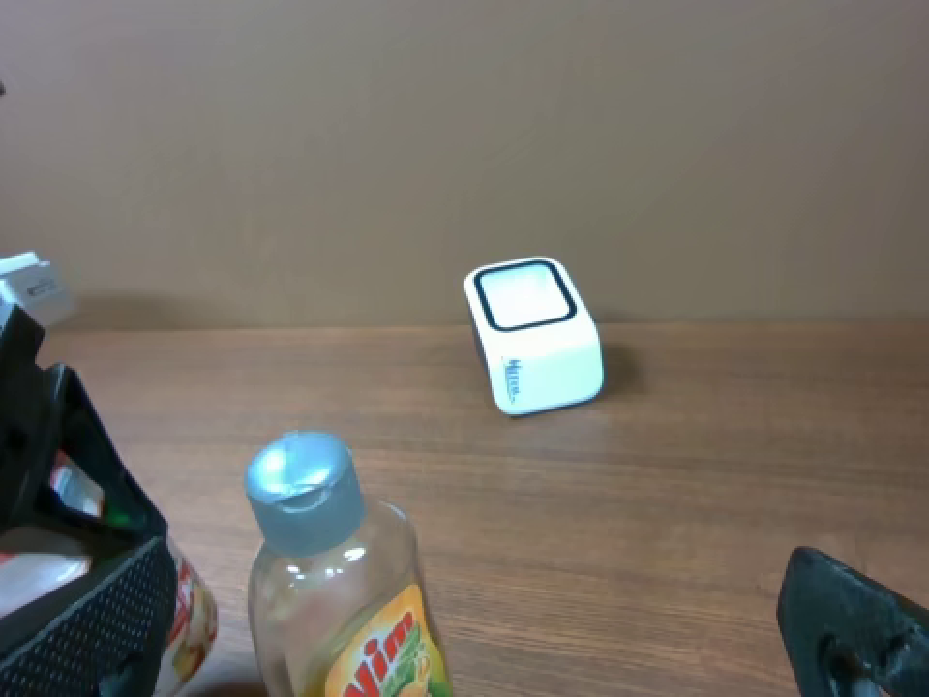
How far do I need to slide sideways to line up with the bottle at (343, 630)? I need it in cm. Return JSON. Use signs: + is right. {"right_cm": -4.0}
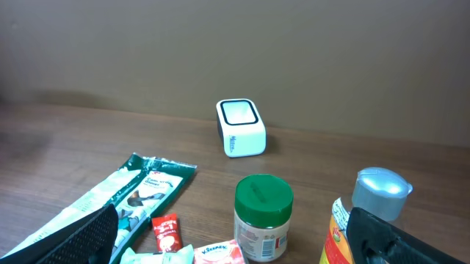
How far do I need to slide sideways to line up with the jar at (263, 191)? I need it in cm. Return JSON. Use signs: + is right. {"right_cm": 3.4}
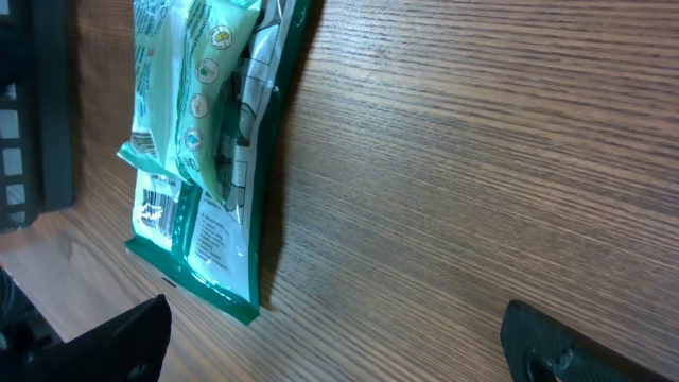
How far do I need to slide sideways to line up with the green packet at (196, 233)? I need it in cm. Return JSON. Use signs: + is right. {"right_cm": -10.1}
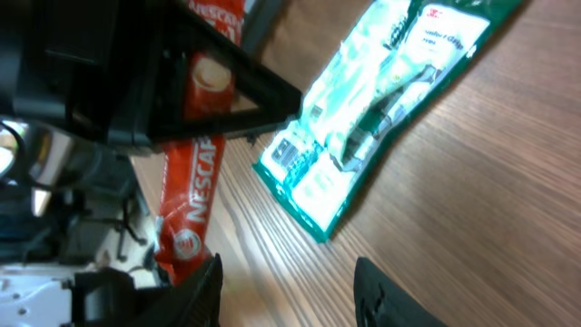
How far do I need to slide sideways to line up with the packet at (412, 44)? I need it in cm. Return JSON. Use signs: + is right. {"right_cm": 11.9}
